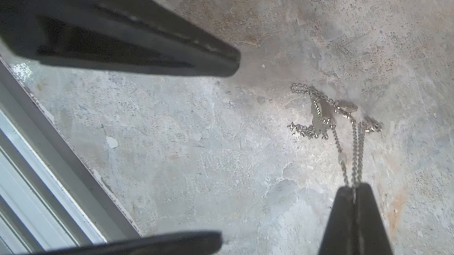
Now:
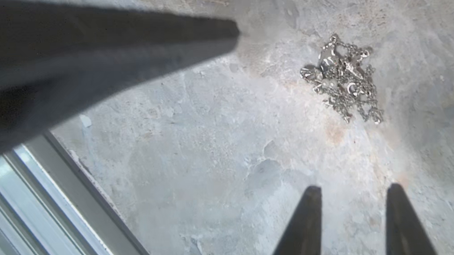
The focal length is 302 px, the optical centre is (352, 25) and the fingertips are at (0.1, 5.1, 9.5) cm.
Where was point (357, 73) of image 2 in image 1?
[366, 109]
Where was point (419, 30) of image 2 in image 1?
[419, 76]
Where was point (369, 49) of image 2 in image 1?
[377, 89]
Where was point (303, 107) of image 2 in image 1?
[320, 135]
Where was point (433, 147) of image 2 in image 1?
[426, 170]
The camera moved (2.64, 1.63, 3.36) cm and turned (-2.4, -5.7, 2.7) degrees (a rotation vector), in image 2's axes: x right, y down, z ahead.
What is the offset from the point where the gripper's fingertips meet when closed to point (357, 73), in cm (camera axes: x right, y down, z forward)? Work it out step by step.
Same point in image 1: (366, 109)
Lens distortion: small
Corrected for the turn = (366, 109) rotated by (2.4, 5.7, -2.7) degrees = (400, 95)
Parallax in x = 400 - 357 = 43 px
Pixels from centre = 400 - 352 = 48 px
Depth = (focal length * move right - pixels from centre * move ahead) / parallax = (302 * 2.64 - 48 * 3.36) / 43 = (797.28 - 161.28) / 43 = 636 / 43 = 14.8 cm
Right of the camera ≈ 0.3 cm
Down from the camera ≈ 2.2 cm
Offset = (right, down, depth) - fingertips = (0.3, 2.2, 14.8) - (0.1, 5.1, 9.5) = (0.2, -2.9, 5.3) cm
If I closed now, would that point be between the fingertips? no
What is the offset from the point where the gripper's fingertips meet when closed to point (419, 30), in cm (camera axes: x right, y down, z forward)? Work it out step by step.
Same point in image 1: (419, 76)
Lens distortion: small
Corrected for the turn = (419, 76) rotated by (2.4, 5.7, -2.7) degrees = (453, 60)
Parallax in x = 453 - 419 = 34 px
Pixels from centre = 453 - 352 = 101 px
Depth = (focal length * move right - pixels from centre * move ahead) / parallax = (302 * 2.64 - 101 * 3.36) / 34 = (797.28 - 339.36) / 34 = 457.92 / 34 = 13.5 cm
Right of the camera = (x - centre x) * depth / focal length = (419 - 352) * 13.5 / 302 = 3.0 cm
Down from the camera = (y - centre y) * depth / focal length = (30 - 25) * 13.5 / 302 = 0.2 cm
Offset = (right, down, depth) - fingertips = (3.0, 0.2, 13.5) - (0.1, 5.1, 9.5) = (2.9, -4.9, 4.0) cm
If I closed now, would that point be between the fingertips? no
